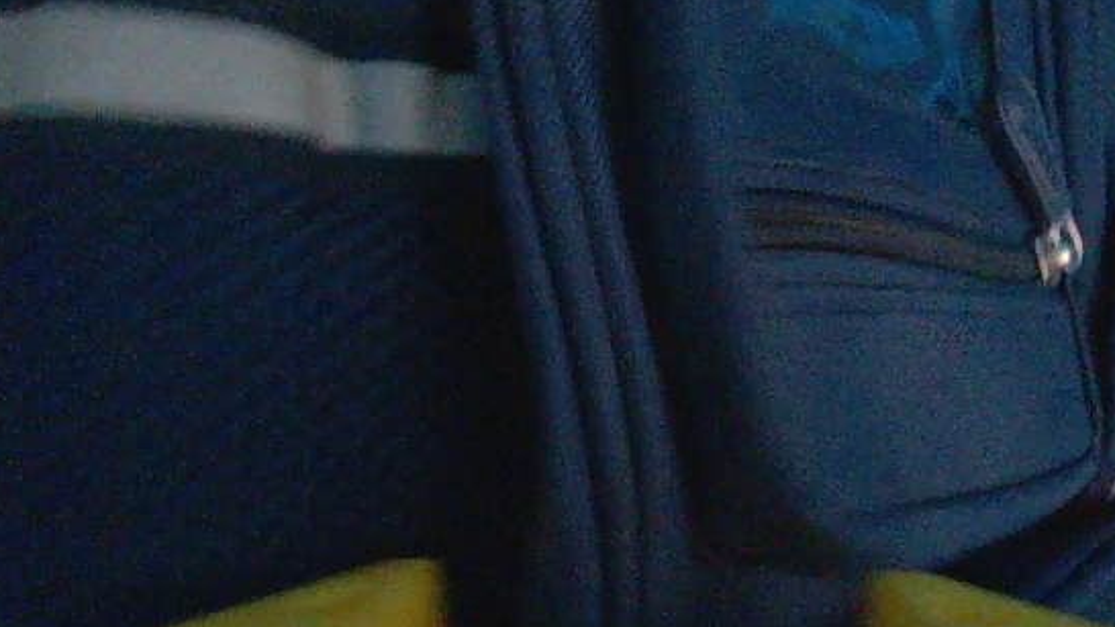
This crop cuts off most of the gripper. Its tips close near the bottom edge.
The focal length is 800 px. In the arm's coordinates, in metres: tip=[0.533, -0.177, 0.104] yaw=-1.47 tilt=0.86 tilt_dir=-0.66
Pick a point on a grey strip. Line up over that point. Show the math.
Grey strip: at (64, 58)
Going straight down, the gripper lands at: (637, 604)
Error right in the image ≈ -0.060 m
Error up in the image ≈ 0.056 m
Image right, in the arm's axes = (cos(yaw), sin(yaw)) = (cos(-1.47), sin(-1.47)) = (0.101, -0.995)
Image up, in the arm's axes = (-sin(yaw), cos(yaw)) = (0.995, 0.101)
Move = error right × image right + error up × image up = -0.060 × (0.101, -0.995) + 0.056 × (0.995, 0.101) = (0.050, 0.065) m
New position = tip + move = (0.533, -0.177) + (0.050, 0.065) = (0.583, -0.112) m
Distance to move = √(0.050² + 0.065²) = 0.082 m
Lined up already (within 0.02 m)? 0.082 ≥ 0.02, so no
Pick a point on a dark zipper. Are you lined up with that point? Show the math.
Dark zipper: at (791, 221)
Going straight down, the gripper lands at: (637, 604)
Error right in the image ≈ 0.033 m
Error up in the image ≈ 0.052 m
Image right, in the arm's axes = (cos(yaw), sin(yaw)) = (cos(-1.47), sin(-1.47)) = (0.101, -0.995)
Image up, in the arm's axes = (-sin(yaw), cos(yaw)) = (0.995, 0.101)
Move = error right × image right + error up × image up = 0.033 × (0.101, -0.995) + 0.052 × (0.995, 0.101) = (0.055, -0.028) m
New position = tip + move = (0.533, -0.177) + (0.055, -0.028) = (0.588, -0.205) m
Distance to move = √(0.055² + (-0.028)²) = 0.062 m
Lined up (within 0.02 m)? 0.062 ≥ 0.02, so no
